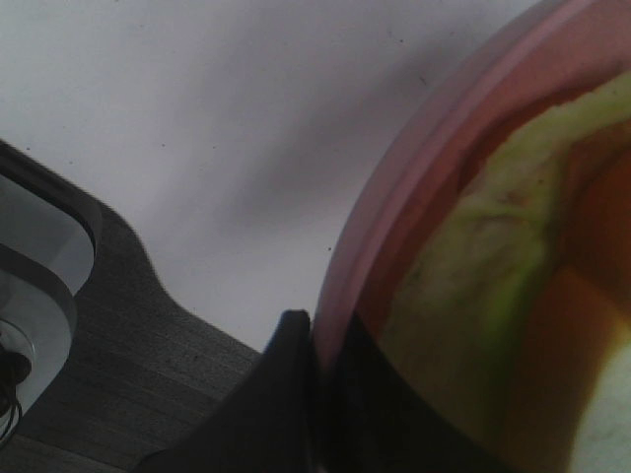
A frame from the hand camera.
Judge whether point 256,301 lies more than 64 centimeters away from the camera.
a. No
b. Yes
a
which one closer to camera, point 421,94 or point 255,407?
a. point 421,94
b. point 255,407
b
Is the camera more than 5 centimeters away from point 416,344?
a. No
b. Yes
b
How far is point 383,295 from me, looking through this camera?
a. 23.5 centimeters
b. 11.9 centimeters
b
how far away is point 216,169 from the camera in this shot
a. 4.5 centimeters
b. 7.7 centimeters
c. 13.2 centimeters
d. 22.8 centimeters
d
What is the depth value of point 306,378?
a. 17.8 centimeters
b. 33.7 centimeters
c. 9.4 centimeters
c
